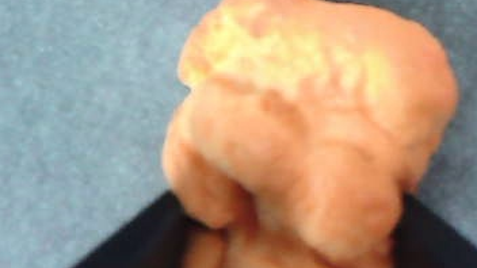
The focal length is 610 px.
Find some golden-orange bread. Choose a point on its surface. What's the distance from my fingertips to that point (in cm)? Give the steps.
Where the fingertips would meet: pixel (286, 201), depth ≈ 12.3 cm
Golden-orange bread: pixel (315, 114), depth ≈ 10.0 cm
Ahead = object depth - fingertip depth = 10.0 - 12.3 = -2.3 cm
Right of the fingertips ≈ 0.4 cm
Down from the fingertips ≈ -2.0 cm
Distance = √(ahead² + right² + down²) = √((-2.3)² + 0.4² + (-2.0)²) = 3.1 cm
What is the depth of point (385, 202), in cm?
9.5
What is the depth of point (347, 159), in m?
0.095
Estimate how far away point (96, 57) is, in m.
0.154
